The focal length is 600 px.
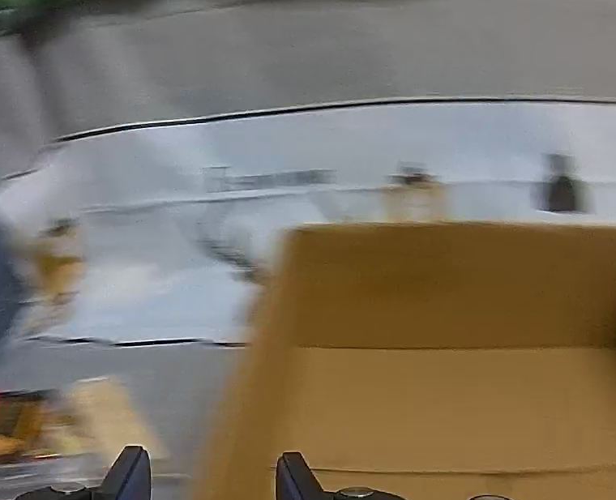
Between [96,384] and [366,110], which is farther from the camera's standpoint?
[366,110]

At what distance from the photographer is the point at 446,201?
0.624 meters

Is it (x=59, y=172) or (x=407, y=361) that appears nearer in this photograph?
(x=407, y=361)

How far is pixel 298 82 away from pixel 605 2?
368mm

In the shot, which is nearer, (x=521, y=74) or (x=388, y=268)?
(x=388, y=268)

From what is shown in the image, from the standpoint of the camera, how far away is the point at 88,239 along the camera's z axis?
0.646m

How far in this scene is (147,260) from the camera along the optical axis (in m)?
0.653

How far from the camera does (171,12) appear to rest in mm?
620

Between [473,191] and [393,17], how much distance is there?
0.658 feet

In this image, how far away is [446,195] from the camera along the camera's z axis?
624mm

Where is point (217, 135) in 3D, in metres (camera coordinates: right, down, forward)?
(-0.094, -0.123, 0.637)

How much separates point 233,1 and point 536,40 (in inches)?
12.97

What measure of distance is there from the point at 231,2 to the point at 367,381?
1.407 ft

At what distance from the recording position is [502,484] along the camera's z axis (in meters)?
0.312

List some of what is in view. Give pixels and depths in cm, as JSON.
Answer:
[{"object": "empty box", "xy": [502, 395], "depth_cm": 38.5}]

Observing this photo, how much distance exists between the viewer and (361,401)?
39.1 centimetres

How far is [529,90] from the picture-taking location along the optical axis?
61.1 centimetres

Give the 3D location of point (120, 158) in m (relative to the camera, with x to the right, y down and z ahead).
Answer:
(-0.201, -0.103, 0.633)
